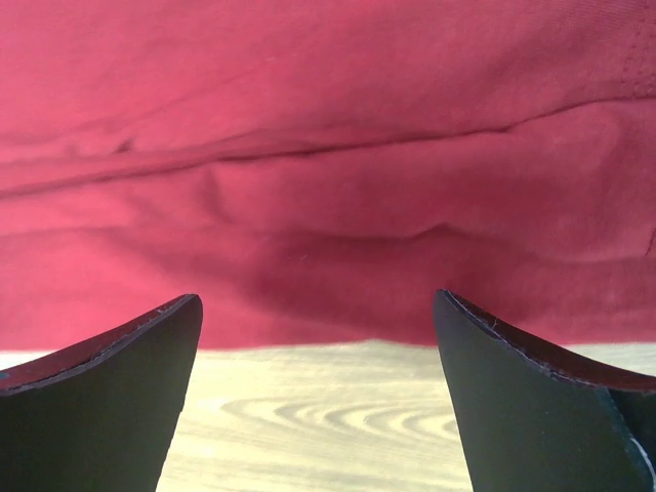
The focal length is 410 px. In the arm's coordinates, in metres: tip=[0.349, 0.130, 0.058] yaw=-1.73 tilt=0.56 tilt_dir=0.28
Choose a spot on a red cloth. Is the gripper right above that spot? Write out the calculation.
Red cloth: at (309, 164)
Going straight down, the gripper lands at: (336, 269)
Error right in the image ~ -0.010 m
Error up in the image ~ 0.045 m
Image right, in the arm's axes = (cos(yaw), sin(yaw)) = (cos(-1.73), sin(-1.73)) = (-0.159, -0.987)
Image up, in the arm's axes = (-sin(yaw), cos(yaw)) = (0.987, -0.159)
Move = error right * image right + error up * image up = -0.010 * (-0.159, -0.987) + 0.045 * (0.987, -0.159) = (0.046, 0.003) m
New position = tip + move = (0.349, 0.130) + (0.046, 0.003) = (0.395, 0.133) m
Distance to move = sqrt(0.046**2 + 0.003**2) = 0.046 m
Lined up (within 0.02 m)? 0.046 >= 0.02, so no
